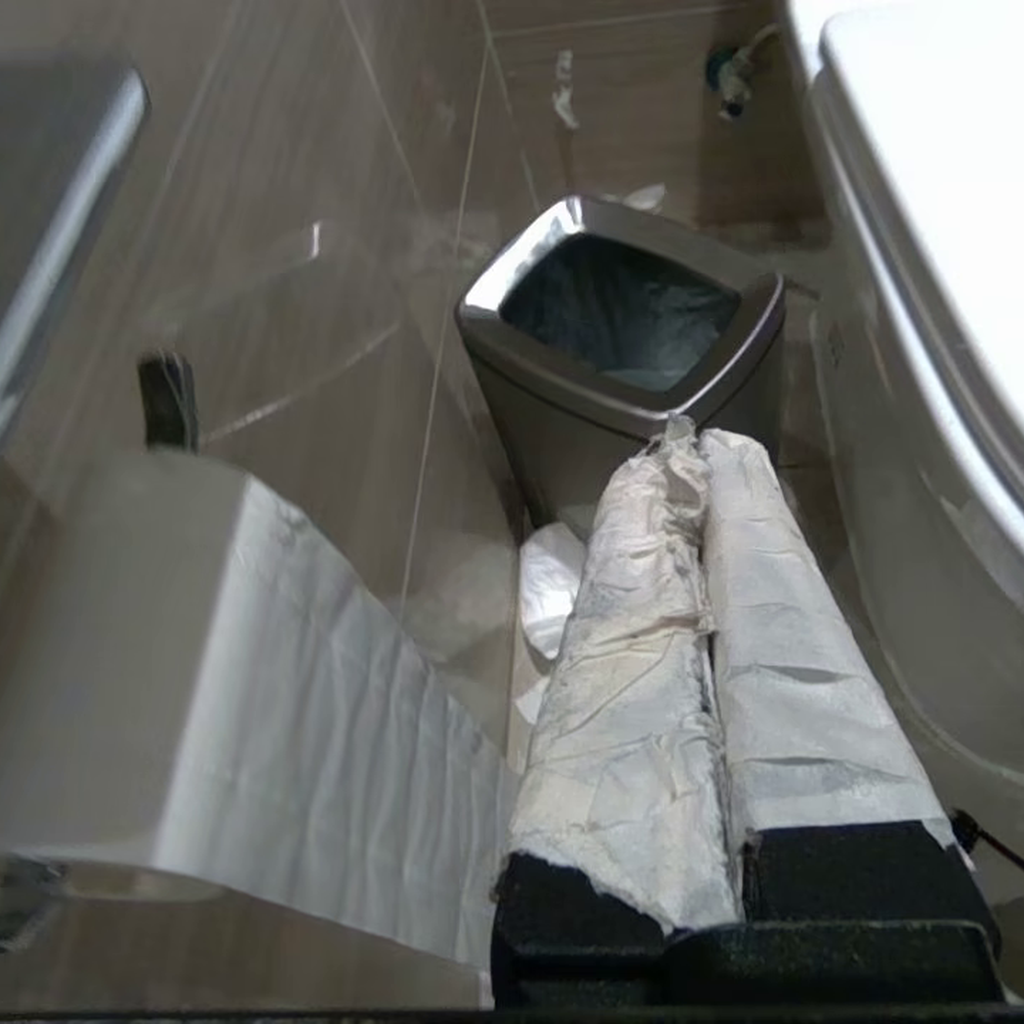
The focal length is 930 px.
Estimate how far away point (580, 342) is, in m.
0.810
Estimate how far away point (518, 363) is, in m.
0.671
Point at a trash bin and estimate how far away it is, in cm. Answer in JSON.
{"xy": [617, 315], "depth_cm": 79.1}
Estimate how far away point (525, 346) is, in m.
0.679
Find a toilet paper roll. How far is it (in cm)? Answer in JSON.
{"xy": [226, 744], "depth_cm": 22.1}
